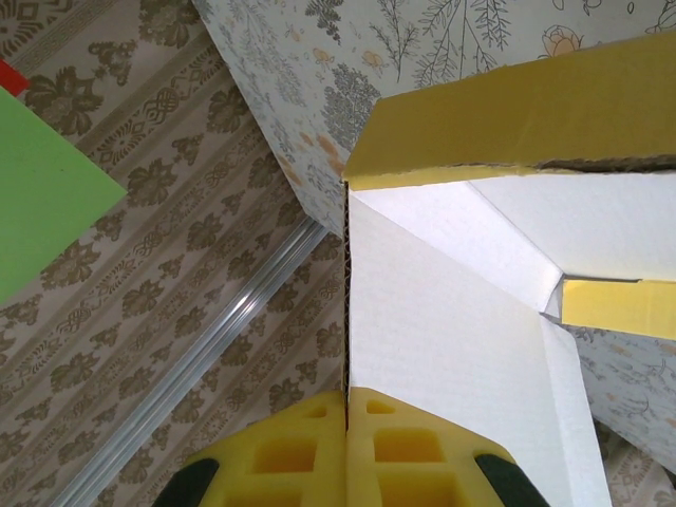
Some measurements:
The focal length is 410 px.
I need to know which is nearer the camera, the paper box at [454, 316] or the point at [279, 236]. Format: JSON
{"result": "paper box at [454, 316]"}

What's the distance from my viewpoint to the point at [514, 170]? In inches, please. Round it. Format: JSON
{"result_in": 3}

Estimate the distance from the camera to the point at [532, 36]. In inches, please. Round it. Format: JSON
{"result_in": 7}

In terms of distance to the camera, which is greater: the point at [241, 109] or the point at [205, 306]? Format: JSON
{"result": "point at [205, 306]"}

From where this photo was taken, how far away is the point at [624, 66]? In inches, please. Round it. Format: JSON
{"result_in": 3}

